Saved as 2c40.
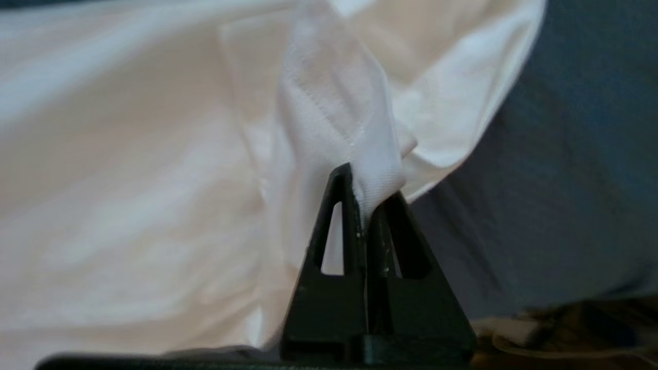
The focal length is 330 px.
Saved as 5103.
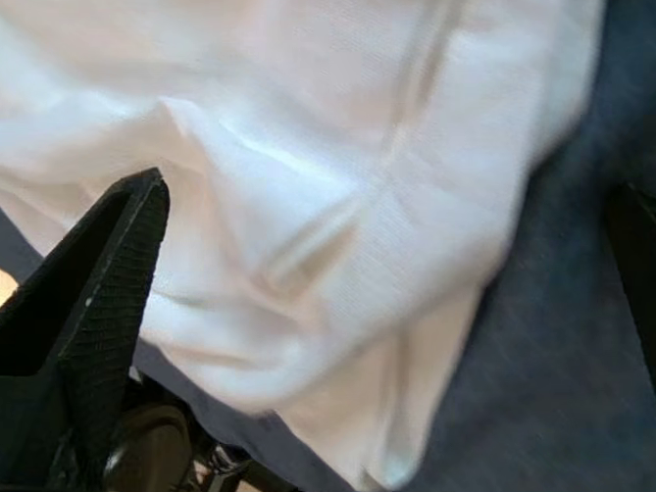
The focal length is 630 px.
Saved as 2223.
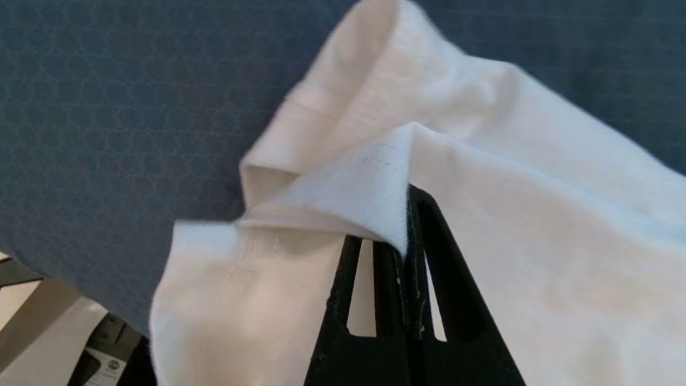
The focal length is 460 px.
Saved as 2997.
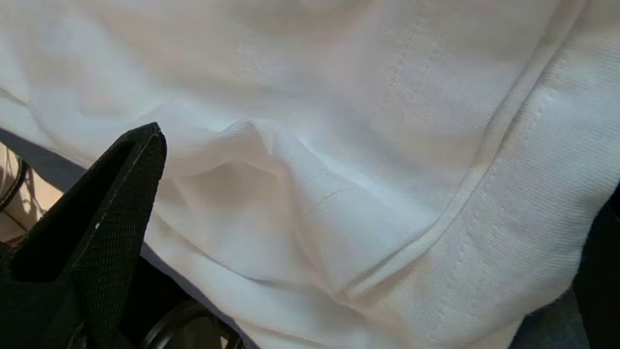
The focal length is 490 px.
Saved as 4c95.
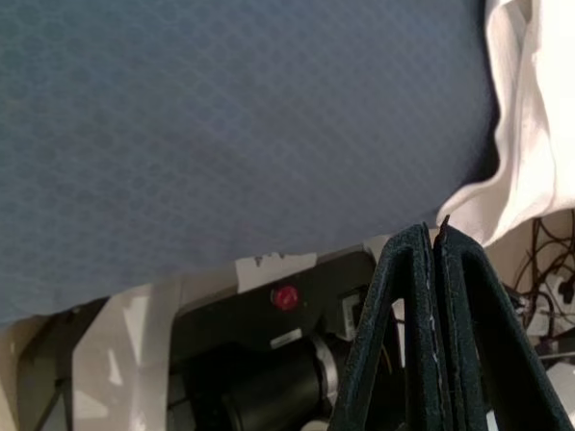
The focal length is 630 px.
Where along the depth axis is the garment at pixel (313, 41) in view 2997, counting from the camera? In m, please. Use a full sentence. The garment at pixel (313, 41) in view 2997 has a depth from the camera of 0.132m.
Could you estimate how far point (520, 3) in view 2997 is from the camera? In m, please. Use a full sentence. In camera coordinates, point (520, 3) in view 2997 has a depth of 0.103m.
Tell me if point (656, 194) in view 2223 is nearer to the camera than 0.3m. yes
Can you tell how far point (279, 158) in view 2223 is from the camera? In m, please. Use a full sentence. The distance between the camera and point (279, 158) in view 2223 comes out to 0.150m.
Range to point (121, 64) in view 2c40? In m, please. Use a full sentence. Point (121, 64) in view 2c40 sits 0.169m from the camera.
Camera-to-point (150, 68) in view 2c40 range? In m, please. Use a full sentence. The z-distance from the camera to point (150, 68) in view 2c40 is 0.171m.
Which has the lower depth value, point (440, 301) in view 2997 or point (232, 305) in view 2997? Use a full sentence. Comparing point (440, 301) in view 2997 with point (232, 305) in view 2997, the nearer to the camera is point (440, 301) in view 2997.
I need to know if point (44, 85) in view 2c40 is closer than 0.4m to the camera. yes
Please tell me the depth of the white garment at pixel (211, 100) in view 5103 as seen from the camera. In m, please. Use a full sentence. The white garment at pixel (211, 100) in view 5103 appears at a camera distance of 0.161m.
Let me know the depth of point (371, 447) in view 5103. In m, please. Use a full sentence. Measured from the camera, point (371, 447) in view 5103 is 0.174m away.
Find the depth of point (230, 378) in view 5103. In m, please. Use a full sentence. The depth at point (230, 378) in view 5103 is 0.172m.
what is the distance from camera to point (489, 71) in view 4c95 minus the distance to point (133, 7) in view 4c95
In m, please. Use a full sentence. Subtracting the depth of point (133, 7) in view 4c95 from that of point (489, 71) in view 4c95 gives 0.112m.
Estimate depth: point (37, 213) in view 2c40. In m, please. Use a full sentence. Along the camera's viewing axis, point (37, 213) in view 2c40 is 0.174m out.
